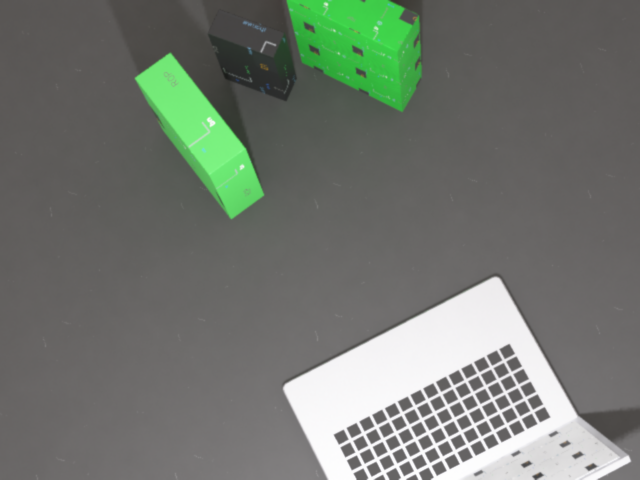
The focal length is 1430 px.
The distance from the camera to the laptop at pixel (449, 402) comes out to 1.88 m.
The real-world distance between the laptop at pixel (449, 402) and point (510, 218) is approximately 0.27 m.
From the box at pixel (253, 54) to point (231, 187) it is 0.18 m.
